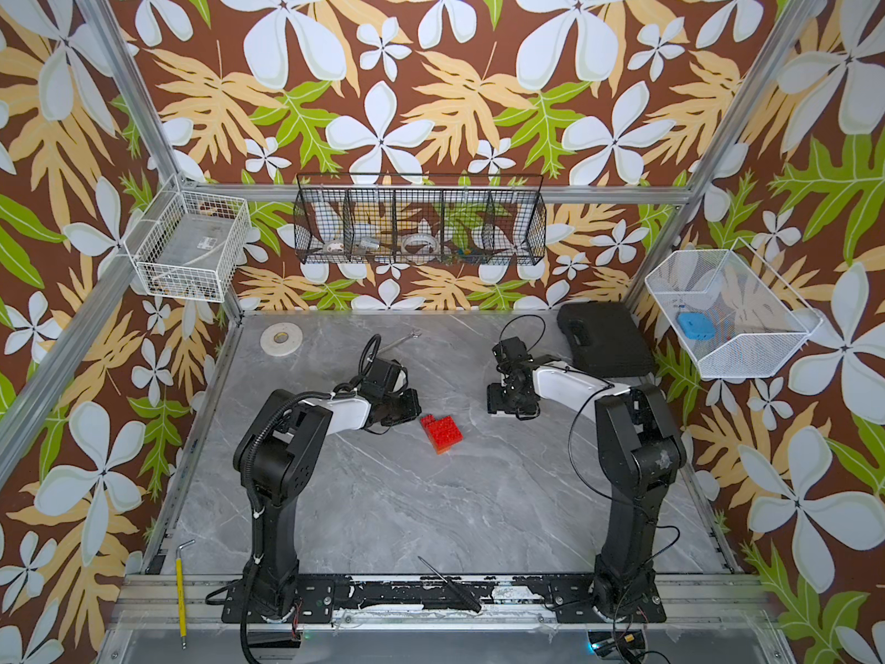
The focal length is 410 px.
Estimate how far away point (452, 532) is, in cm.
83.6
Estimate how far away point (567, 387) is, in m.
0.651
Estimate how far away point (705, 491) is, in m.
0.932
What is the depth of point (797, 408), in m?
0.691
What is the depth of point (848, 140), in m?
0.619
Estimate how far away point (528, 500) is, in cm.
88.3
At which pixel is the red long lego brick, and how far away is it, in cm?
(442, 432), 94.3 cm
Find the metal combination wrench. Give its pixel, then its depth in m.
(412, 335), 1.186 m
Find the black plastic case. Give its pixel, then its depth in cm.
(605, 339), 109.6 cm
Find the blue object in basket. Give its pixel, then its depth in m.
(696, 326), 0.835 m
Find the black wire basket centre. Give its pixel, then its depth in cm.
(396, 218), 98.6 cm
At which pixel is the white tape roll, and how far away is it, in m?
(280, 338), 1.157 m
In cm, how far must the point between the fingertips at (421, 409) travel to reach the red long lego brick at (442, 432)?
9.0
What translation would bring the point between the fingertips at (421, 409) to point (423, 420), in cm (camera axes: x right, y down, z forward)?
0.5, 2.4, -2.1
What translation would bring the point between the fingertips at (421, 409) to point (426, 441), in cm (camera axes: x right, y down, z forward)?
1.1, 7.0, -4.5
